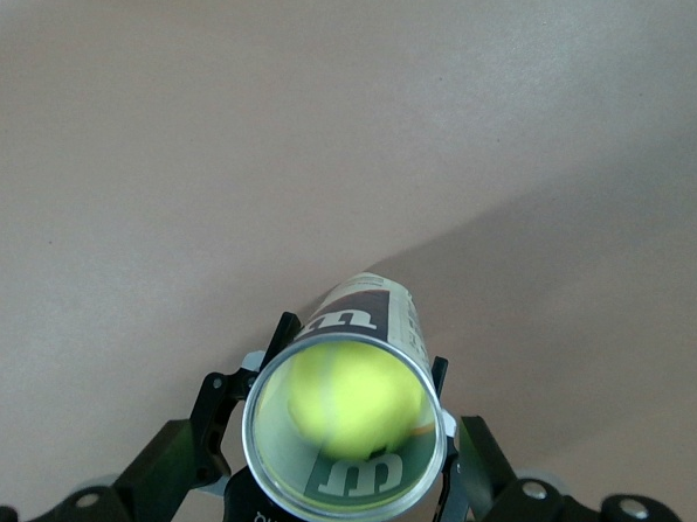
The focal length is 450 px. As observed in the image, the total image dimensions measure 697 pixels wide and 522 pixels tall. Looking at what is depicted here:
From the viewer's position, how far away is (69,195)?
35.7 centimetres

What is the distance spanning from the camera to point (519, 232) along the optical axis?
0.349 metres

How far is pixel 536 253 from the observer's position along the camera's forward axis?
350 mm

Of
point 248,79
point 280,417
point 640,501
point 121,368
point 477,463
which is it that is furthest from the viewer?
point 121,368

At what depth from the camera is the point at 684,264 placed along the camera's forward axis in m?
0.346

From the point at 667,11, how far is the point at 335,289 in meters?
0.316

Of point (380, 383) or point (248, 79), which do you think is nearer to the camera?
point (380, 383)

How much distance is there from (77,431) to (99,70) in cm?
29.5

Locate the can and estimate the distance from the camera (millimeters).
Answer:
(343, 430), 189 millimeters

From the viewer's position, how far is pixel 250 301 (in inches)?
14.43

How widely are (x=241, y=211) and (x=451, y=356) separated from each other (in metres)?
0.204

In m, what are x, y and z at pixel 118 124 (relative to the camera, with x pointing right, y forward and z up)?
(-0.177, 0.349, 0.105)

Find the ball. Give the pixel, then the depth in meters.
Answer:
[347, 397], 0.187 meters

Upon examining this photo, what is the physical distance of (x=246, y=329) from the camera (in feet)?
1.215

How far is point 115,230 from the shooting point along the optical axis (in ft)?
1.182

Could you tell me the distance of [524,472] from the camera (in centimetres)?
37.6

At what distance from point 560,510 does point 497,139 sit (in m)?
0.291

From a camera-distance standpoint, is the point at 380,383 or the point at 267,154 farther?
the point at 267,154

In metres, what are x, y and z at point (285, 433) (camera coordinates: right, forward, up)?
(-0.025, 0.184, -0.070)
